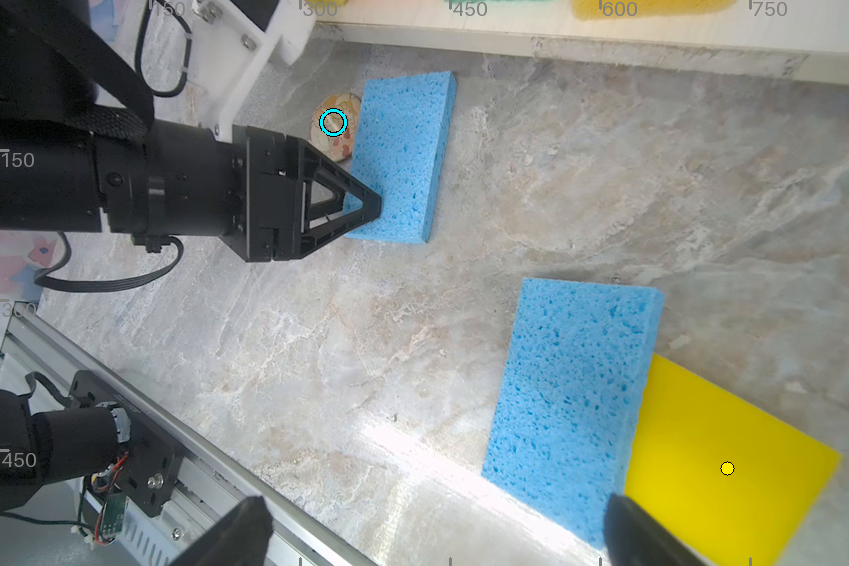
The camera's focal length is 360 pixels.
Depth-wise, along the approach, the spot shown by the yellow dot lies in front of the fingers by 5.8 centimetres.
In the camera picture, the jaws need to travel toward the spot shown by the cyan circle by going up.
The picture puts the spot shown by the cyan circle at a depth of 31.2 centimetres.
